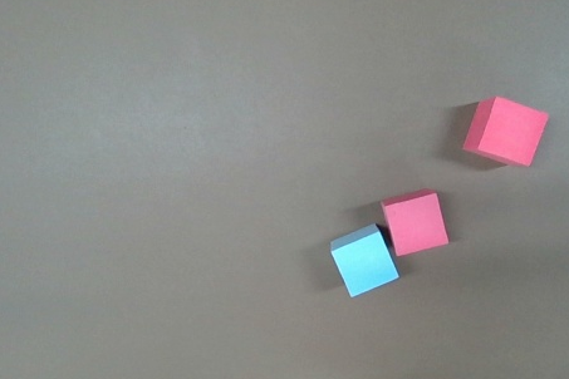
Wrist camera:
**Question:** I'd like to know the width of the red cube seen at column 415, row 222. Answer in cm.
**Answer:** 6.2

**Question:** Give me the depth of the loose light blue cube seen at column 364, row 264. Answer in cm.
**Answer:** 55.6

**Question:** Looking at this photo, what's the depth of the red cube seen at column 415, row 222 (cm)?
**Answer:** 54.8

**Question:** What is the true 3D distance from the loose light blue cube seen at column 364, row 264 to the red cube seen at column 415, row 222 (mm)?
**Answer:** 73

